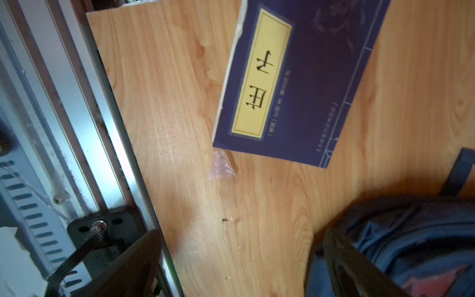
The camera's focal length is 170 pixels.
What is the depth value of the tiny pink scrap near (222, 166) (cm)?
18.5 cm
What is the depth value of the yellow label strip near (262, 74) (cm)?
14.4 cm
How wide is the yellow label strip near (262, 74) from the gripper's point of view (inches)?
1.2 in
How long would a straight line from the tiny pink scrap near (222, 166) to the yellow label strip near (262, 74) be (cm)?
9.8 cm
